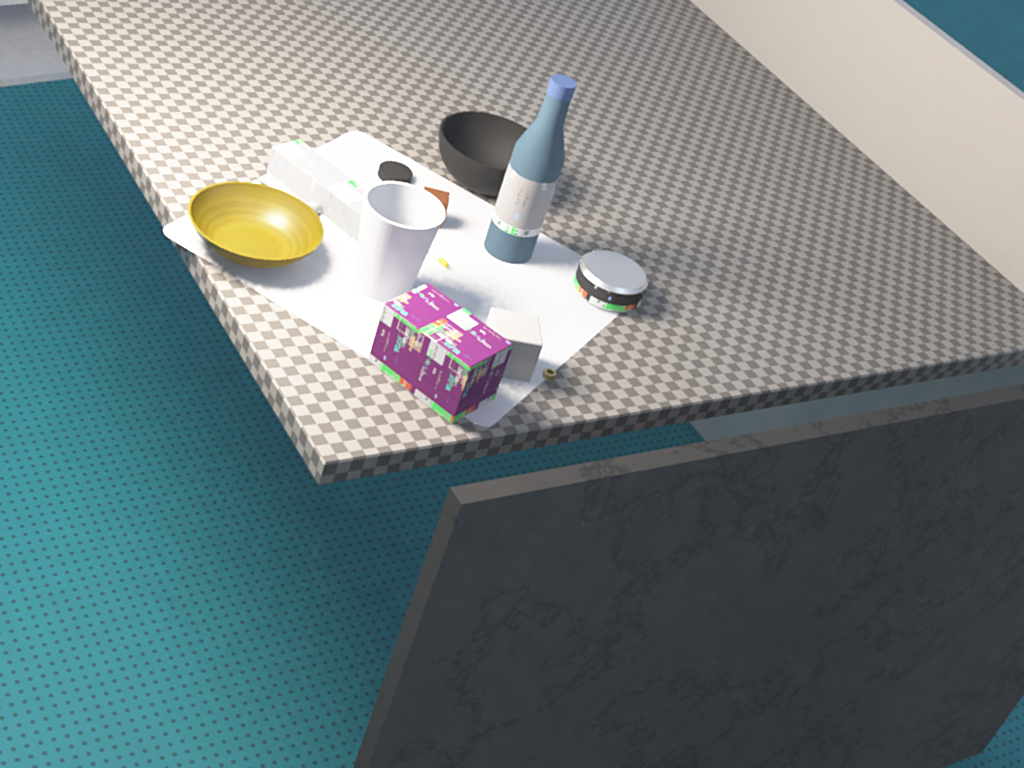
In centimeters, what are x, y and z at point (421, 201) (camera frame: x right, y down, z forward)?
(-9.9, -20.1, 168.8)

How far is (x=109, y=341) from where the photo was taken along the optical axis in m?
2.50

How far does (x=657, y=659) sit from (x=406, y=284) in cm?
48.4

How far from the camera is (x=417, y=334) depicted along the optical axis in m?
1.54

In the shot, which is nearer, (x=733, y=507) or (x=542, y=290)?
(x=733, y=507)

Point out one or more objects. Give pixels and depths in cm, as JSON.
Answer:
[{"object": "bowl", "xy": [479, 145], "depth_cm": 198.5}]

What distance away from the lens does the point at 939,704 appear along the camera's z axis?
209.4cm

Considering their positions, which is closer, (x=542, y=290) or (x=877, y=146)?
(x=542, y=290)

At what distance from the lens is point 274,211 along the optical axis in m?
1.74

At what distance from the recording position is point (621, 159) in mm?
2114

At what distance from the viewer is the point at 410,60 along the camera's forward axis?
2.17 m

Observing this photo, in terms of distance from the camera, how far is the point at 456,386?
5.036 ft

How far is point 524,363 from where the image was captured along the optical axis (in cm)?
163.2

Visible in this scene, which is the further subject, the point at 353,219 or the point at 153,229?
the point at 153,229

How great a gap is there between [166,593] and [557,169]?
834 mm

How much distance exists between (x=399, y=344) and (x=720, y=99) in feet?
3.25

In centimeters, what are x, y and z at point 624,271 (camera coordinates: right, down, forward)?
(13.3, -13.3, 181.6)

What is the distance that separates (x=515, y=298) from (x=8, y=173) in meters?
1.40
